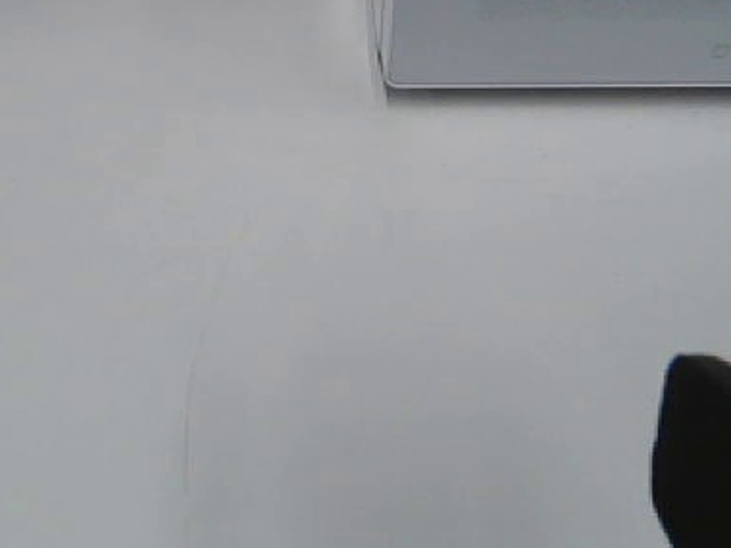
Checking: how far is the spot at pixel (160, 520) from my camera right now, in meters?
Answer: I'd estimate 0.381 m.
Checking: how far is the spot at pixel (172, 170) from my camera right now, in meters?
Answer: I'd estimate 0.504 m.
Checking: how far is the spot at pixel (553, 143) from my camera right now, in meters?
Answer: I'd estimate 0.529 m.
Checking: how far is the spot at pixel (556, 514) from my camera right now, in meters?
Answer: I'd estimate 0.393 m.
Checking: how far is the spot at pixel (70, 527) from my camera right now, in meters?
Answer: I'd estimate 0.377 m.
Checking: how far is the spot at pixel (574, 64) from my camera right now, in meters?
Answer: I'd estimate 0.523 m.
